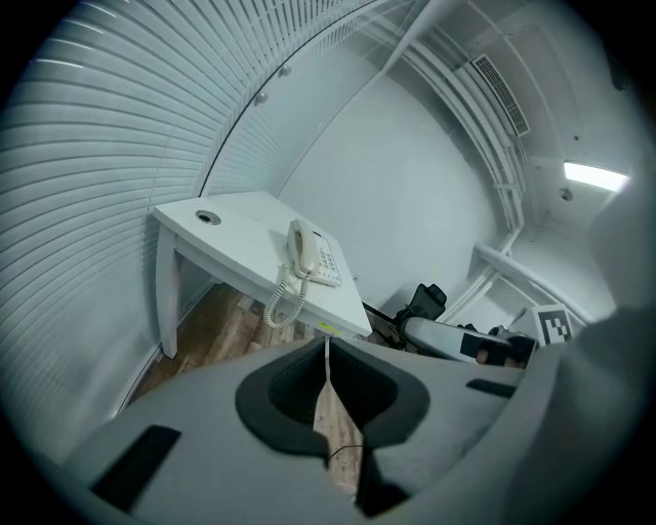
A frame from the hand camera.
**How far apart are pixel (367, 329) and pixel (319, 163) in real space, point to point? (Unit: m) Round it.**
Straight line: 1.4 m.

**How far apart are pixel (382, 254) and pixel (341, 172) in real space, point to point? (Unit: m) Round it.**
Straight line: 1.1 m.

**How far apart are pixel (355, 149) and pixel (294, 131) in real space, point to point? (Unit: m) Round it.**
Straight line: 0.8 m.

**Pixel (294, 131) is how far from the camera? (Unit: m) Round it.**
0.7 m from the camera.

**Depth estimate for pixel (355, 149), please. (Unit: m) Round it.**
That's 1.2 m.

